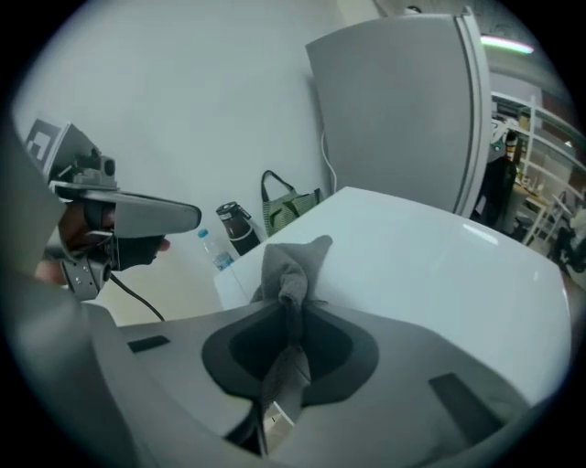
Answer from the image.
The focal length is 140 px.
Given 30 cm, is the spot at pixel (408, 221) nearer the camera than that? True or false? True
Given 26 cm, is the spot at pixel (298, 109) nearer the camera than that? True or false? False
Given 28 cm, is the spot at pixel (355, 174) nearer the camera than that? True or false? False
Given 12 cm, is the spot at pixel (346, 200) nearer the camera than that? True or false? False
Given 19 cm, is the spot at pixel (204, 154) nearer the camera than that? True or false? False
